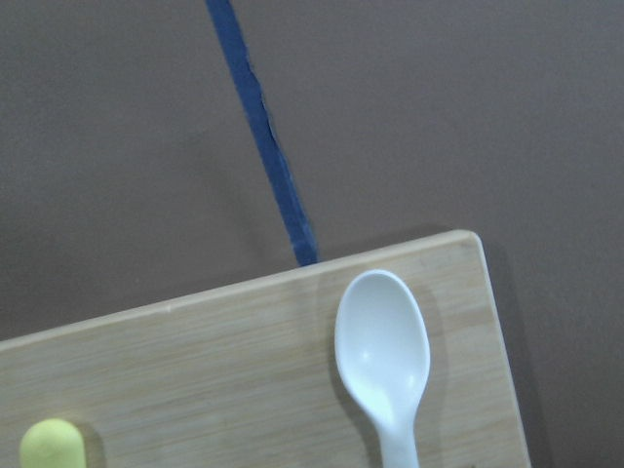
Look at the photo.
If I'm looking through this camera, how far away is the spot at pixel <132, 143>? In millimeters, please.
183 mm from the camera.
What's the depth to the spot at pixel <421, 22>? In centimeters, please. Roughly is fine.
Around 18 cm.
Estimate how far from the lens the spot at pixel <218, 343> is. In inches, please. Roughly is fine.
Estimated at 7 in.
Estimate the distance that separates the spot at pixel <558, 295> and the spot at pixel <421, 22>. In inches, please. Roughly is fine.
About 5 in apart.
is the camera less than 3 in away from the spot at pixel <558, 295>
No.
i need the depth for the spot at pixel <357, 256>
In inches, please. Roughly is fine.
I'd estimate 7 in.
